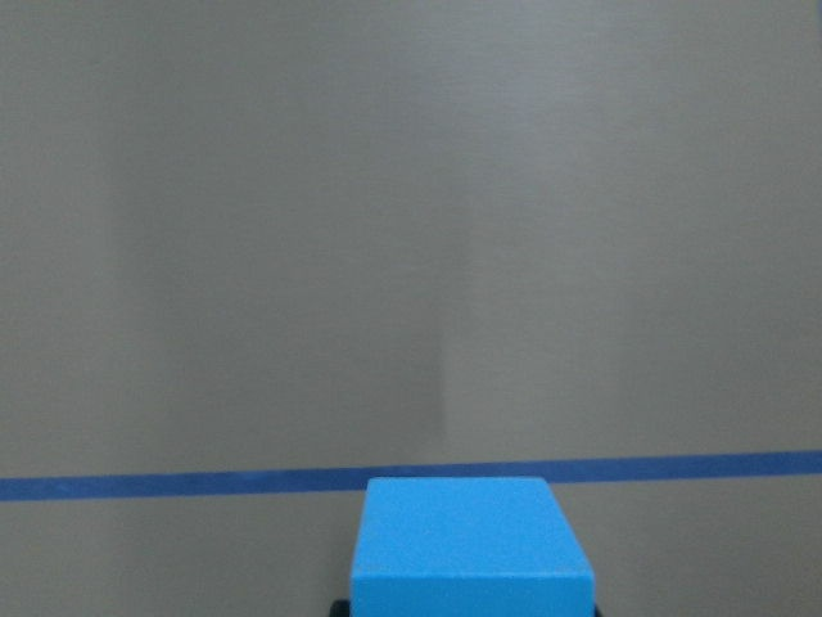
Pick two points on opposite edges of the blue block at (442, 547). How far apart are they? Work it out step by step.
Actual span ≈ 5.3 cm
Opposite edges: (356, 547), (579, 547)
Span in the image = 579 − 356 = 223 px
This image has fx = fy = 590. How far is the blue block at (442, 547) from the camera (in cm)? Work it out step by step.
Distance = focal length × actual span ÷ span in the image = 590 × 5.3 ÷ 223 = 14.0 cm
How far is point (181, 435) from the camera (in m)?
0.263
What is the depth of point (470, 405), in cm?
25.8
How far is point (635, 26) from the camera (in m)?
0.256
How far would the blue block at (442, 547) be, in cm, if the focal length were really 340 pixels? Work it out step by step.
Distance = focal length × actual span ÷ span in the image = 340 × 5.3 ÷ 223 = 8.1 cm
